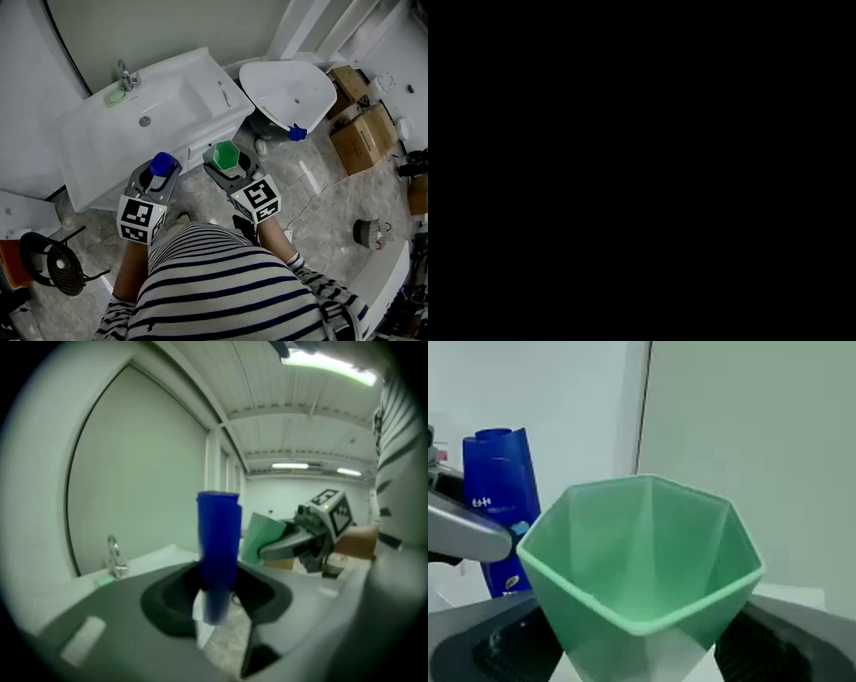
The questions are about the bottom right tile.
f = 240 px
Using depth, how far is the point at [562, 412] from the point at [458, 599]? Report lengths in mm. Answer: 734 mm
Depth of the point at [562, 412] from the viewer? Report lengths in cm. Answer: 86.8 cm
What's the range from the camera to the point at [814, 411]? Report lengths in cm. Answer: 68.5 cm
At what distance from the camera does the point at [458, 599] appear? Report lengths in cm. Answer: 52.0 cm
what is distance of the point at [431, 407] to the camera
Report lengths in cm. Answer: 132.0 cm
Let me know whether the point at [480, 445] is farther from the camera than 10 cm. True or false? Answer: true
